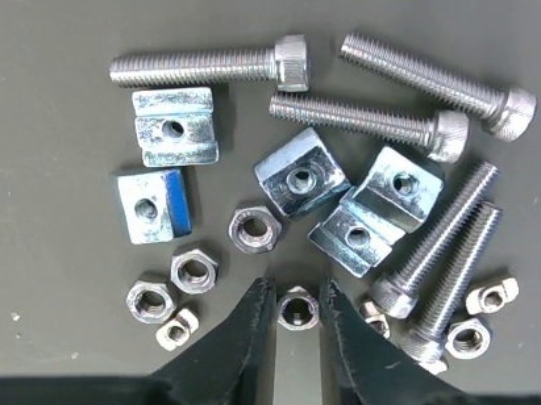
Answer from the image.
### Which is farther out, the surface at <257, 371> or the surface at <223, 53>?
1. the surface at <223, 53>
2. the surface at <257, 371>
1

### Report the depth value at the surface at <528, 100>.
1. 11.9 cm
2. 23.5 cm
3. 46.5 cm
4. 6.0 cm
1

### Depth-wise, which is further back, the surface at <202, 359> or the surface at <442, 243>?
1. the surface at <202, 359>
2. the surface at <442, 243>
2

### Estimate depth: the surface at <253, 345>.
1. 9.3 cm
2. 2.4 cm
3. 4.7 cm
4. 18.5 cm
1

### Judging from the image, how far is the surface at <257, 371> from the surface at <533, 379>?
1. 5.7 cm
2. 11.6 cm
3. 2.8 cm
2

